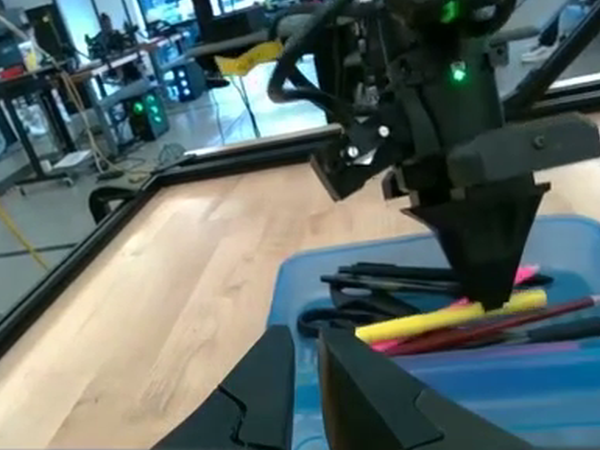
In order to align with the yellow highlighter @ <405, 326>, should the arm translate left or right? right
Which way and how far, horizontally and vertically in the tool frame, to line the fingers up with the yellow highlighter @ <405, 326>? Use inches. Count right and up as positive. 3.3, -3.7
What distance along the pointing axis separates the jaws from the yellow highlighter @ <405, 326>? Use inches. 7.2
